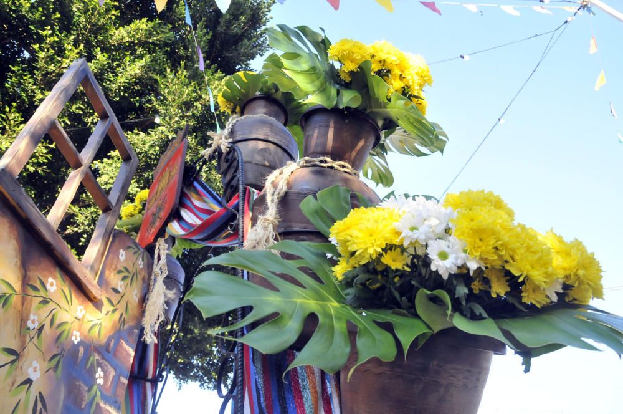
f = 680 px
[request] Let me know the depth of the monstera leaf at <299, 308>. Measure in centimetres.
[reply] Around 136.7 centimetres.
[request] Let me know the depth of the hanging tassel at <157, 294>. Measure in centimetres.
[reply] Around 232.0 centimetres.
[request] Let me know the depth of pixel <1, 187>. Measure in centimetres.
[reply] Around 171.5 centimetres.
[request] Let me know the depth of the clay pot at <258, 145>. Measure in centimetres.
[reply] Around 235.1 centimetres.
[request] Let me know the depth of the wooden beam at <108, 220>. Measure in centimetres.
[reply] Around 217.2 centimetres.
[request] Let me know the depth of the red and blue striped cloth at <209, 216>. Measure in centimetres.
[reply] Around 235.0 centimetres.
